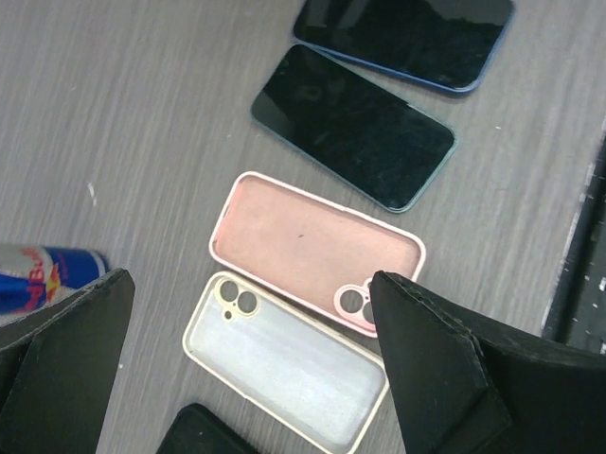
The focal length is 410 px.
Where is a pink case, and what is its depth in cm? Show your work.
Pixel: (303, 245)
Edges: (294, 299), (337, 204)
Apparent span = √((337 − 294)² + (299 − 204)²) = 104 px
Real span ≈ 7.7 cm
Distance from the camera = focal length × real span / apparent span = 410 × 7.7 / 104 = 30.4 cm
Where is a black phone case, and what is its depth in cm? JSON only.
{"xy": [200, 434], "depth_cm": 31.6}
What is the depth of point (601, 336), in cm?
24.1
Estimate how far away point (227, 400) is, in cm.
31.7
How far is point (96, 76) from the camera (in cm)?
39.9
